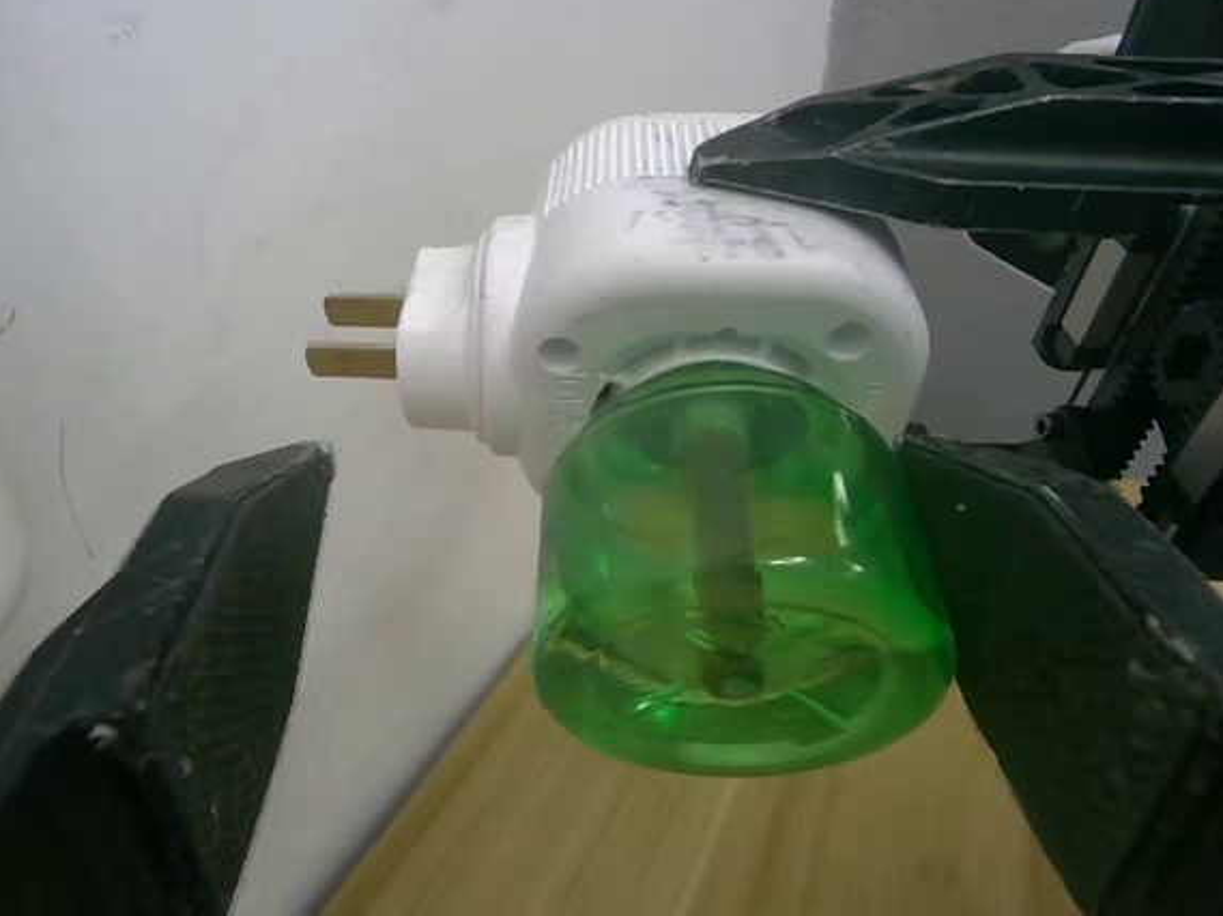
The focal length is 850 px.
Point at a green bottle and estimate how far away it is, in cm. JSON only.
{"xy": [742, 620], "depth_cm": 7.9}
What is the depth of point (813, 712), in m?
0.085
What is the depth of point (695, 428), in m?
0.085
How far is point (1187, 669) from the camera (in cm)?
5.7
